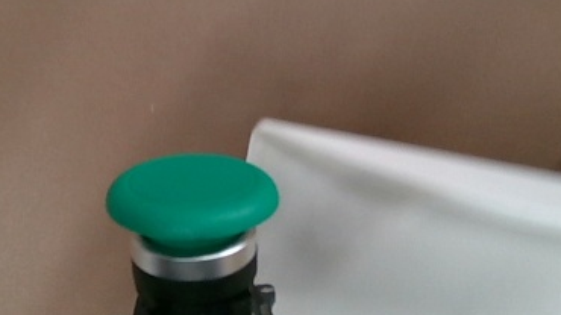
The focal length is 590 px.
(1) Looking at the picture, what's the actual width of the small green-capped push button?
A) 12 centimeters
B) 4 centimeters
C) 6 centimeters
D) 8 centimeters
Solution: B
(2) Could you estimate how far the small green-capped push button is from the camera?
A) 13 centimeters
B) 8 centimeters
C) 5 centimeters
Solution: A
